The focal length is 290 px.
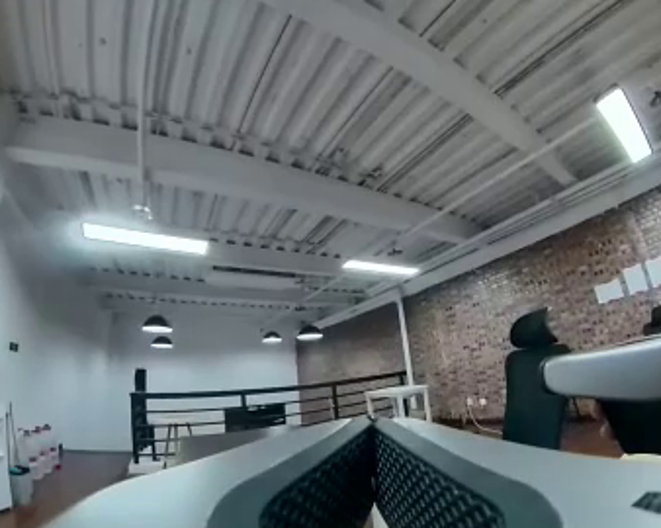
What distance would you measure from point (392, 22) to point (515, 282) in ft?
11.953

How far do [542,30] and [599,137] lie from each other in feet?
5.364

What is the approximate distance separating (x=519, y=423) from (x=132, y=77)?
3211mm

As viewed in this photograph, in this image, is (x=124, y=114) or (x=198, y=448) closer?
(x=198, y=448)

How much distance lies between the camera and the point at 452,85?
1627 millimetres

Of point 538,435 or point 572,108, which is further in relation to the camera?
point 572,108

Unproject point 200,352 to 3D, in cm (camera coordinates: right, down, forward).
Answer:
(-288.1, 193.2, 619.2)

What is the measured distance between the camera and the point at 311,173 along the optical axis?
9.524 feet

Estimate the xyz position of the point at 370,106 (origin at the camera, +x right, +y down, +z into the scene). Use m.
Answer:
(0.295, -1.268, 2.177)

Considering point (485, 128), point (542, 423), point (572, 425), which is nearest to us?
point (542, 423)

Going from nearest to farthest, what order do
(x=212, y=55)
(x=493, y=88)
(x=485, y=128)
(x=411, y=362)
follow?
(x=212, y=55), (x=493, y=88), (x=485, y=128), (x=411, y=362)

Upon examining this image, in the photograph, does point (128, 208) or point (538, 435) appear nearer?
point (538, 435)

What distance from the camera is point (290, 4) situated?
3.839 feet

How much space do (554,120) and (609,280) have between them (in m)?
2.017

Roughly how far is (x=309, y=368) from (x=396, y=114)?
654.1cm

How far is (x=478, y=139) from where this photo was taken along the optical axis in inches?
98.43

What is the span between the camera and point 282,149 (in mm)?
2577

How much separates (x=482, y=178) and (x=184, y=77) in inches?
122.84

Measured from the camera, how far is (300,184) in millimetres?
2787

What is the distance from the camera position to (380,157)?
2775 millimetres

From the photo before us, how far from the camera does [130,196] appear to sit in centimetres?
300.2

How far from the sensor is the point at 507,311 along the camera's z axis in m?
3.735

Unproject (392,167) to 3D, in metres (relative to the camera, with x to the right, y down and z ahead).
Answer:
(0.623, -1.013, 2.914)
